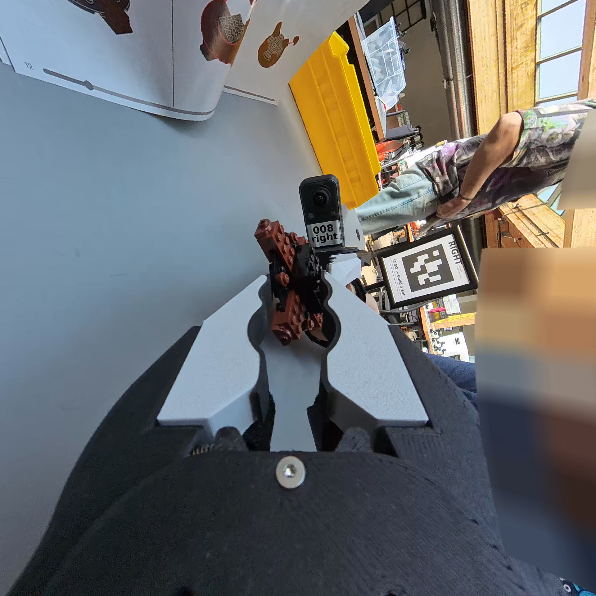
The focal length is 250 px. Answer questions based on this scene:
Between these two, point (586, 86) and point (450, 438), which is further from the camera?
point (586, 86)

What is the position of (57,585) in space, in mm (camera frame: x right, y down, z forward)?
(-36, 44, 38)

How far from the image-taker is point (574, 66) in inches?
191.48

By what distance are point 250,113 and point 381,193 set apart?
129.8 centimetres

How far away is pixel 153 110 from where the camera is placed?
0.644 feet

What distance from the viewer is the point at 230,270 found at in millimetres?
242

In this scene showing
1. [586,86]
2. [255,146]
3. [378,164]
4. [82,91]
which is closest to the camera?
[82,91]

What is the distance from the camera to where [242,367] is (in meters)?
0.078

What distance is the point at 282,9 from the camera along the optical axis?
0.255 meters

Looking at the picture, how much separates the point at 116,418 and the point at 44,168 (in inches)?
5.90

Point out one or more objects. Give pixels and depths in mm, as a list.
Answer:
- yellow bin [335,119]: 489 mm
- open instruction booklet [129,65]: 175 mm
- framed marker sign [425,267]: 978 mm
- standing person [467,168]: 1145 mm
- grey table [96,241]: 148 mm

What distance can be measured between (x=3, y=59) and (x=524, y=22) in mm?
8465

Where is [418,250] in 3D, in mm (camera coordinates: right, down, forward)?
(483, -188, 1000)

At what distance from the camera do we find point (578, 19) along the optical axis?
14.929 feet

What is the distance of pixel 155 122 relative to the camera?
20.0 cm

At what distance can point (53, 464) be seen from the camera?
0.377 ft

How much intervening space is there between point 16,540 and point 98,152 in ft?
0.653

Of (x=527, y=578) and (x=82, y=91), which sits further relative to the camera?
(x=82, y=91)
